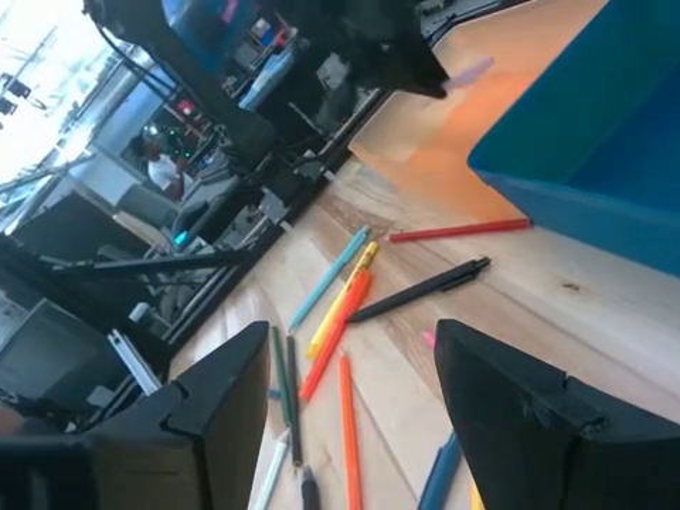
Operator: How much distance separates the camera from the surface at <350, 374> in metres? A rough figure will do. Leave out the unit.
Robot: 0.4
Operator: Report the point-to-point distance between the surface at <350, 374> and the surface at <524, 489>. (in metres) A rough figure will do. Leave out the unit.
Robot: 0.3
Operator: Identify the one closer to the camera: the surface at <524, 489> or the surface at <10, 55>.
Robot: surface at <524, 489>
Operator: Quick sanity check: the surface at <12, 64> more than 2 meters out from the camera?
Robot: Yes
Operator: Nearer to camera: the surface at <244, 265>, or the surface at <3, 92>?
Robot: surface at <244, 265>
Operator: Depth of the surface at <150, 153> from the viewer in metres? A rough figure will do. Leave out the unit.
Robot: 3.5
